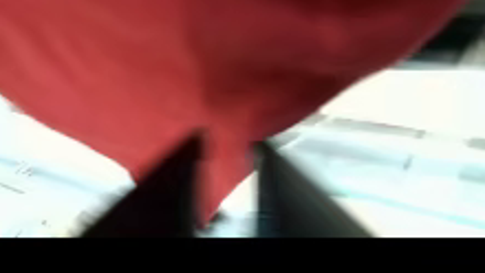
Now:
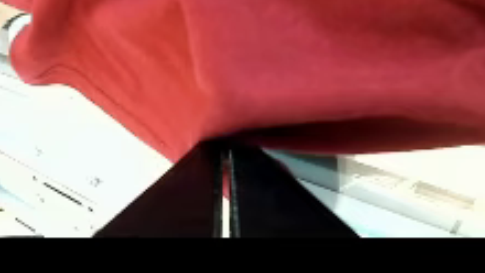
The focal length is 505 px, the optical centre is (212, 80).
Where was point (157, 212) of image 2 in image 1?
on the gripper
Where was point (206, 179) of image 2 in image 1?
on the gripper
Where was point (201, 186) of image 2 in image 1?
on the gripper
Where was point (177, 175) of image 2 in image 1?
on the gripper
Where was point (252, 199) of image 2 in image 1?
on the gripper
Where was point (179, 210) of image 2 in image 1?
on the gripper
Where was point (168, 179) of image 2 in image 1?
on the gripper
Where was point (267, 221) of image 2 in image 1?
on the gripper
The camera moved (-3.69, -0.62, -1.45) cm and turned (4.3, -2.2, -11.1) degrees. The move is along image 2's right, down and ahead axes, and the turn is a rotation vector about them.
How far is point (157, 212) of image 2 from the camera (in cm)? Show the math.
Same point in image 1: it moves with the camera, so can't triangulate
Estimated depth ≈ 10.7 cm
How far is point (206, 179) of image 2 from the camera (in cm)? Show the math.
Same point in image 1: it moves with the camera, so can't triangulate
Estimated depth ≈ 12.4 cm
